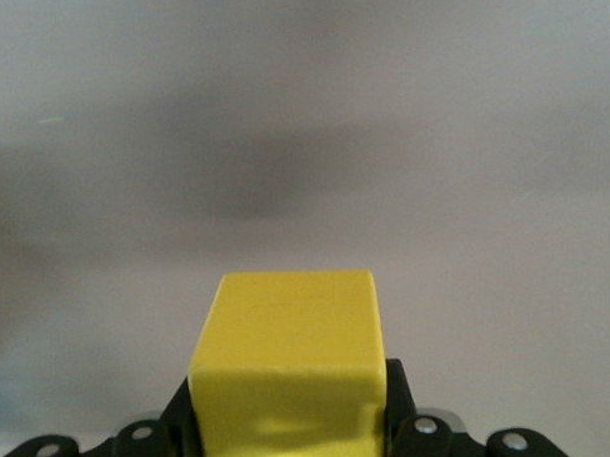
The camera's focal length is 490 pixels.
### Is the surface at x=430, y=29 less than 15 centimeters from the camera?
No

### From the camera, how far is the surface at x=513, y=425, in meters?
Roughly 0.419 meters from the viewpoint.

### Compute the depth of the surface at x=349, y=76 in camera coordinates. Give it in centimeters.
I'd estimate 26.0 centimeters.

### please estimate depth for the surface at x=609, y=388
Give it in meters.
The depth is 0.370 meters.

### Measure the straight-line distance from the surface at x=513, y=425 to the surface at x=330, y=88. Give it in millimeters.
Just about 338 millimeters.

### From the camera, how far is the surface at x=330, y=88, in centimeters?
It's roughly 26.6 centimeters from the lens.

